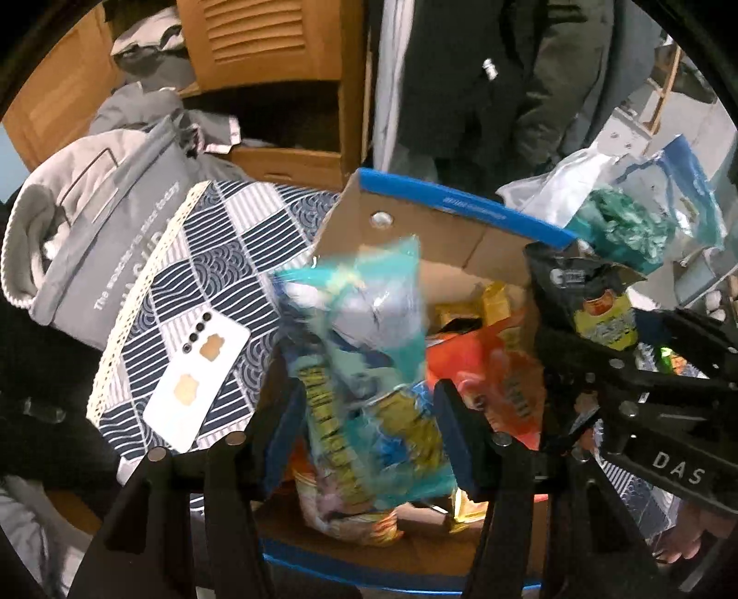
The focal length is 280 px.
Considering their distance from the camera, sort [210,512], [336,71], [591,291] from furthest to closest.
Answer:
1. [336,71]
2. [591,291]
3. [210,512]

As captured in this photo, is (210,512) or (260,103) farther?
(260,103)

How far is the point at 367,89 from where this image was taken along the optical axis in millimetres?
508

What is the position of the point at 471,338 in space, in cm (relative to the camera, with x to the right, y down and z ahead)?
(7.3, 2.0, 18.9)

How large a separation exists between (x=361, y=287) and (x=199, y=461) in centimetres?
13.4

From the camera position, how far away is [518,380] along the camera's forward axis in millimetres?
164

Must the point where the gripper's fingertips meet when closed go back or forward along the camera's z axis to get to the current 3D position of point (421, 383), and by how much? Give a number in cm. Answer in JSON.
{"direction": "forward", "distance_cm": 2.2}

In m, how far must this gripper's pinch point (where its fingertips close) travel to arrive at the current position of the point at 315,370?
0.035

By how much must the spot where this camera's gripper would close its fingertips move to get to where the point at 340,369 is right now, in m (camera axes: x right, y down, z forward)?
(-0.015, -0.002, 0.024)

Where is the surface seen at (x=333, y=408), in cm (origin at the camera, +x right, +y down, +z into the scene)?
(-1.8, 5.2, 14.3)

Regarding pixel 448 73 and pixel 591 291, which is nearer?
pixel 591 291

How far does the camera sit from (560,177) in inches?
14.26

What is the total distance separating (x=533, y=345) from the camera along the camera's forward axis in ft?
0.555

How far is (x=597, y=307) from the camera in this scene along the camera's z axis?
0.338 ft

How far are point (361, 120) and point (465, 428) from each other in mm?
710

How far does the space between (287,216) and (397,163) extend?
14.16 inches

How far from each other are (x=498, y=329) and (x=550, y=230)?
0.125 metres

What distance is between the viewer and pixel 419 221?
267 millimetres

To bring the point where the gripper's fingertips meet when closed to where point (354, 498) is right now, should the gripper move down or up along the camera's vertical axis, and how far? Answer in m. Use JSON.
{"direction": "down", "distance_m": 0.065}

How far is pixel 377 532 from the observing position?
154mm

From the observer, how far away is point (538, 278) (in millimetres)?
110

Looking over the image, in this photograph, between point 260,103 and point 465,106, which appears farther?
point 260,103

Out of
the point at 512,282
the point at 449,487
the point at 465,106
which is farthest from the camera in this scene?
the point at 465,106

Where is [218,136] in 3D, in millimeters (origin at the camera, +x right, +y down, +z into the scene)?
(-418, -490, 604)

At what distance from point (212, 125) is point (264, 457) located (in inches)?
33.93

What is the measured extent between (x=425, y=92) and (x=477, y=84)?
0.306 ft

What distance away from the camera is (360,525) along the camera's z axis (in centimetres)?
14.1
